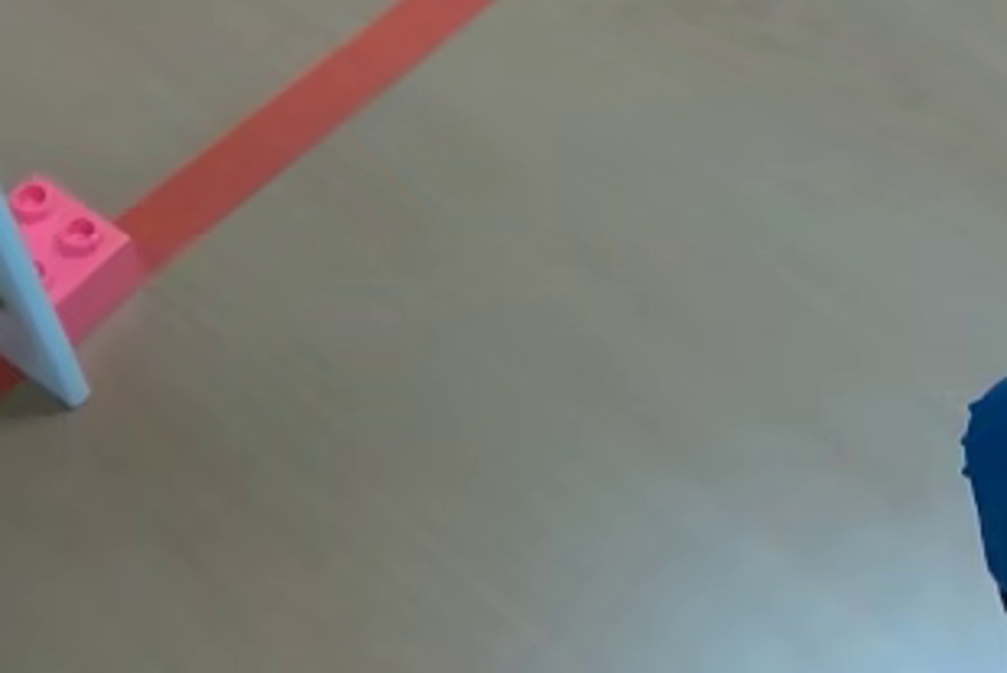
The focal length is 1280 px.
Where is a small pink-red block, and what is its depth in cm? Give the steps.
Pixel: (86, 261)
Endpoints: (44, 177), (111, 311)
Span in the image = √((111 − 44)² + (311 − 177)²) = 150 px
Actual span ≈ 3.7 cm
Distance from the camera = focal length × actual span ÷ span in the image = 1280 × 3.7 ÷ 150 = 31.6 cm
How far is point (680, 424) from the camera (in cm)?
32.3
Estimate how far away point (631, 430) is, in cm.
32.1
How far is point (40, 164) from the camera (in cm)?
34.2
